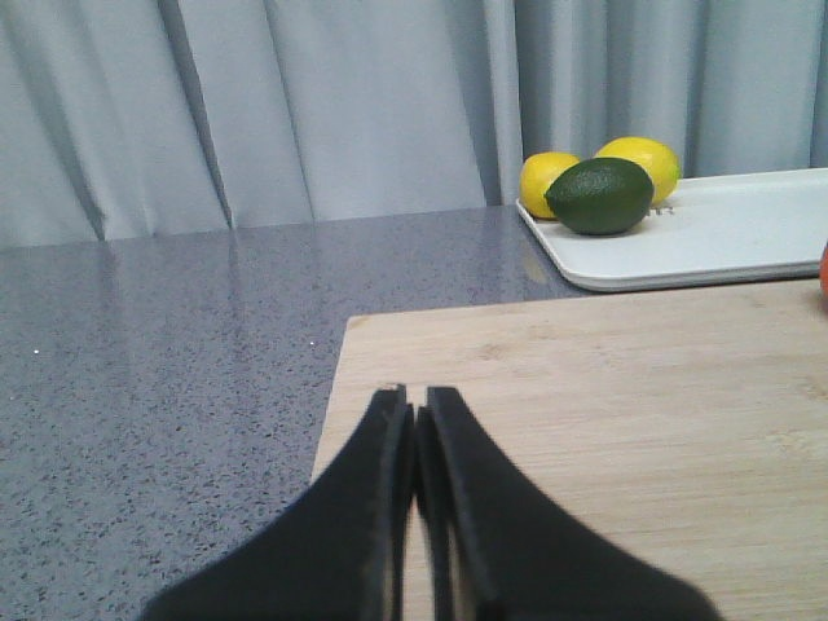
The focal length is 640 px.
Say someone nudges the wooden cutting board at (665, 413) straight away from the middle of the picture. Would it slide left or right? Right
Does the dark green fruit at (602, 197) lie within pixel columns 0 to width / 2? No
